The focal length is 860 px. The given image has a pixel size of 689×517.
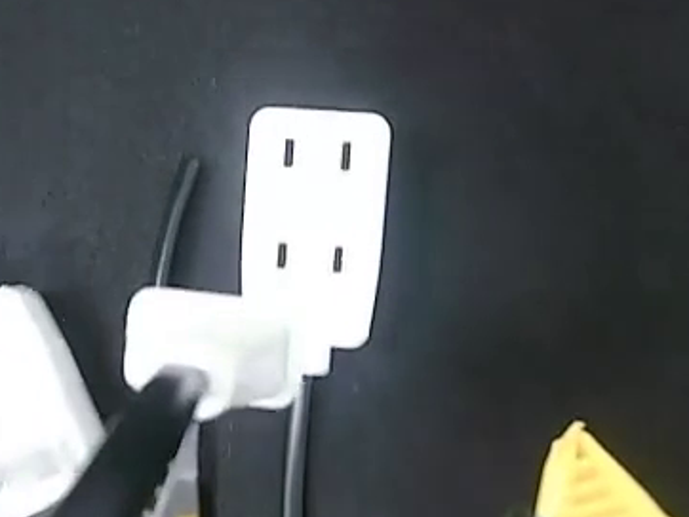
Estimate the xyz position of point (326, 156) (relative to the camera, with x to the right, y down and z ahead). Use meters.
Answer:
(-0.004, -0.021, 0.182)

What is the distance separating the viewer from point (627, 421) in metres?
0.20

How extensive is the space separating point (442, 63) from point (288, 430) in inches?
3.49

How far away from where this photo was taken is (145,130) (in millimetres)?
195

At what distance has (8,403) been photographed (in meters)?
0.17

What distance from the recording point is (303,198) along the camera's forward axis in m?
0.18

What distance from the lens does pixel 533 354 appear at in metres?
0.20

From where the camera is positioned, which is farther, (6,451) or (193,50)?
(193,50)

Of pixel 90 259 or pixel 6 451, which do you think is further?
pixel 90 259

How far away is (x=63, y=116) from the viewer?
7.68 inches

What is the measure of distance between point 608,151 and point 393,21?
54mm

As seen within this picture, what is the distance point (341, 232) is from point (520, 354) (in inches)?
1.96

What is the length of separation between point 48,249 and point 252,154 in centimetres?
5.4

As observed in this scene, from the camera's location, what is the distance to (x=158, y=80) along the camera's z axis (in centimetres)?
19.5

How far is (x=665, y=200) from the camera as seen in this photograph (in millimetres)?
196

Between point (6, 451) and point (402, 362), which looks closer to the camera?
point (6, 451)

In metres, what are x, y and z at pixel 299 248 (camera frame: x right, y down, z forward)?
(-0.009, -0.002, 0.183)
